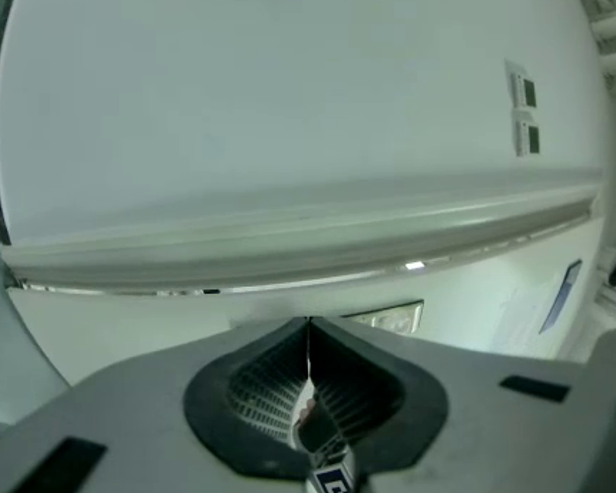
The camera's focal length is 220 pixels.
Please report the distance between the lens and the spot at pixel (398,350). Use cm. A rough figure will do.
Answer:
7 cm
More than 10 cm between the camera and the spot at pixel (358,86)?
Answer:
yes
how far away is the spot at pixel (179,175) from the camera in this shot
Use cm. A rough figure will do.
Answer:
30 cm
The spot at pixel (357,113) — depth, in cm? A rough figure will do.
Answer:
29 cm
Estimate the true distance between the spot at pixel (251,92) and the spot at pixel (358,86). Use cm. A rough figure will do.
Answer:
17 cm
